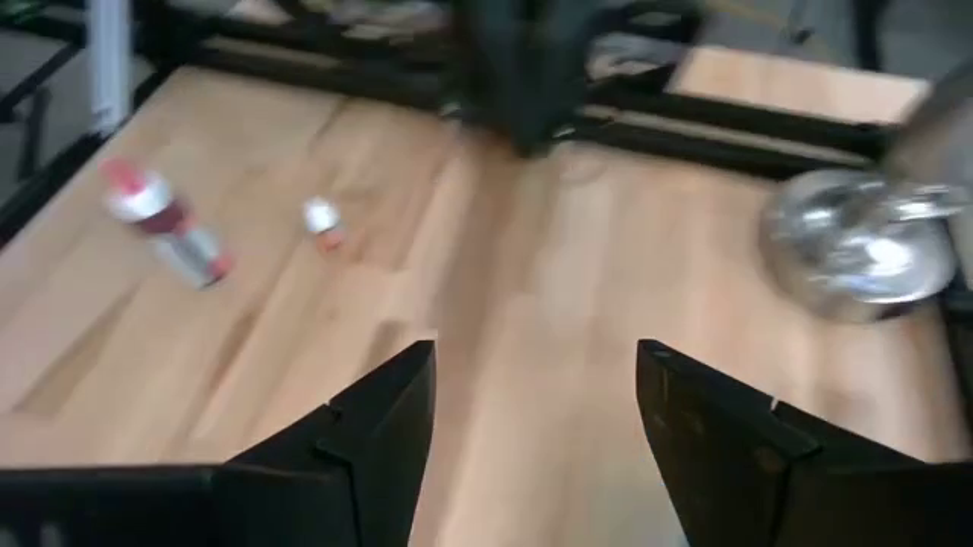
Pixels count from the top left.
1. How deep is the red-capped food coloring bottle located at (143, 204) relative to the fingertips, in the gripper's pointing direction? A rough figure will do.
0.21m ahead.
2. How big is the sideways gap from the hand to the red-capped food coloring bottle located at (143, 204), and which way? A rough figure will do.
Best guess: 0.23m left.
